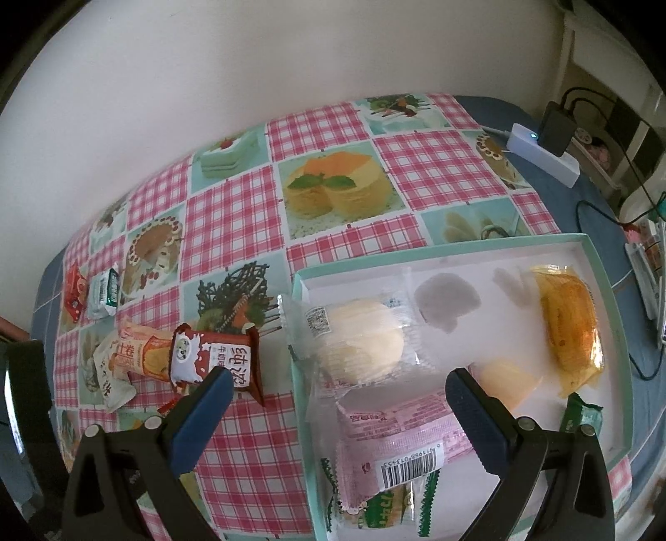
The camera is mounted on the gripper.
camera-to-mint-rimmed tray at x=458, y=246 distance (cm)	17.7
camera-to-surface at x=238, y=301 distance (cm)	21.3
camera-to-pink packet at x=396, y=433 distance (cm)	11.3
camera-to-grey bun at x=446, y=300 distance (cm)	18.4
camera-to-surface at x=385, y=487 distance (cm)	10.4
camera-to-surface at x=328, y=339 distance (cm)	14.1
